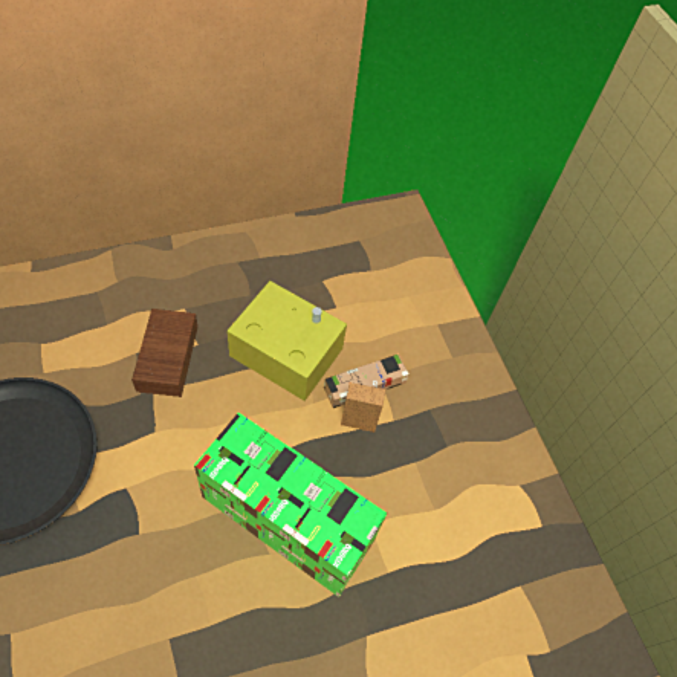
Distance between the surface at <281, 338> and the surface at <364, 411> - 0.124 m
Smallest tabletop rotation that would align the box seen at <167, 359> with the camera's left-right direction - 85°
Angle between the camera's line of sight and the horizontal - 58°
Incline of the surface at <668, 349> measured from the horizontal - 90°
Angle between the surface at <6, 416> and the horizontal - 0°
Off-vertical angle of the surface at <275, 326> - 90°
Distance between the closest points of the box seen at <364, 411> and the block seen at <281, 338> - 0.043 m
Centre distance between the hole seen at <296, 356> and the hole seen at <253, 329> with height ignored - 0.059 m
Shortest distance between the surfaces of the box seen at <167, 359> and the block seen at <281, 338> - 0.045 m
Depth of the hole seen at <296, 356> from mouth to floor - 0.005 m
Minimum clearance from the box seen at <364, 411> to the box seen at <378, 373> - 0.005 m
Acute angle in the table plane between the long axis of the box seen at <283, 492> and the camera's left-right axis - 34°
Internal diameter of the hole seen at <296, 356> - 0.018 m
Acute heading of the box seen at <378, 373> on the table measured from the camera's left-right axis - 23°
